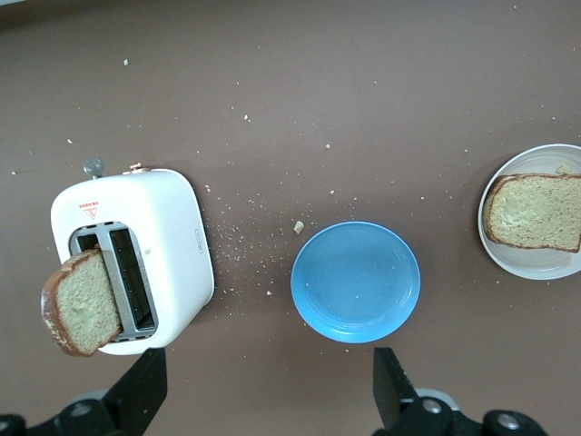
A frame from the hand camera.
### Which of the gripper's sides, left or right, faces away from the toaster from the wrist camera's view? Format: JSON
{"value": "right"}

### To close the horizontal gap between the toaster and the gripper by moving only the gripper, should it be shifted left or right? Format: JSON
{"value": "left"}

